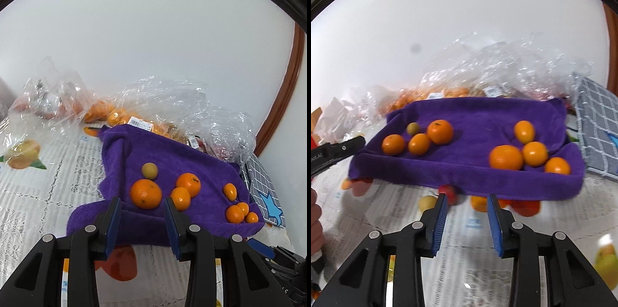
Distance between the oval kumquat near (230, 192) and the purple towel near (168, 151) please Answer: 171 millimeters
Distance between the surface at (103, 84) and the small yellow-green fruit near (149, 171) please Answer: 292 millimeters
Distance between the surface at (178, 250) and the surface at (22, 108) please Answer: 266 millimeters
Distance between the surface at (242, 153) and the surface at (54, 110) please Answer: 515 millimeters
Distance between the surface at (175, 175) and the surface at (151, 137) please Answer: 95 millimeters
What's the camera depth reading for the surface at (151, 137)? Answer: 307 millimeters
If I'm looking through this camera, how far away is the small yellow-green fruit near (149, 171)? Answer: 225 millimeters
